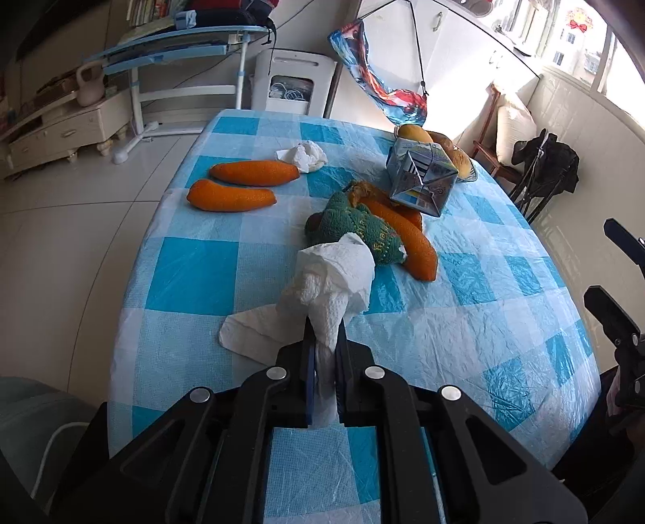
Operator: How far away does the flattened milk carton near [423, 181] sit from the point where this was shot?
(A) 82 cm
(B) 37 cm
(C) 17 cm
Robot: C
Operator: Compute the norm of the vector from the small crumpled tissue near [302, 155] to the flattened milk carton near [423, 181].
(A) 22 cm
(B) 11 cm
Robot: B
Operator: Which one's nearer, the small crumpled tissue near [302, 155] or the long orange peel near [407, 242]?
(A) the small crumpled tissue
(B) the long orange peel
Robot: B
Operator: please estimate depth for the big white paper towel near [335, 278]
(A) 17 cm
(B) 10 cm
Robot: B
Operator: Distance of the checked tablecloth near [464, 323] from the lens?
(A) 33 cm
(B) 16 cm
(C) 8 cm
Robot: B
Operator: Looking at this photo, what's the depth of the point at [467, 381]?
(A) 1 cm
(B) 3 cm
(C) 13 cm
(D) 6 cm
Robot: C
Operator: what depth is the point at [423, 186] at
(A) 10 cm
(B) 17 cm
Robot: B
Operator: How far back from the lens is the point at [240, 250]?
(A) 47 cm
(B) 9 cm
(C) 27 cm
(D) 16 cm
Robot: D
